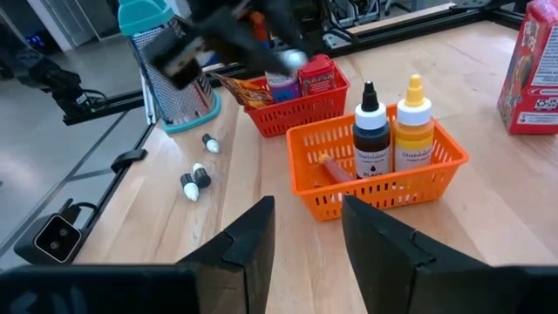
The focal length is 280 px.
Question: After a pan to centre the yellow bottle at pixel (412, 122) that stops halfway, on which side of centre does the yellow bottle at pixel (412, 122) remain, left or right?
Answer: Right.

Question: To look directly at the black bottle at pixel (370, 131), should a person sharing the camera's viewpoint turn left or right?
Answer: Right.

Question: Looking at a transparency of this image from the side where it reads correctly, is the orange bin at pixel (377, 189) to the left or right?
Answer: Right.

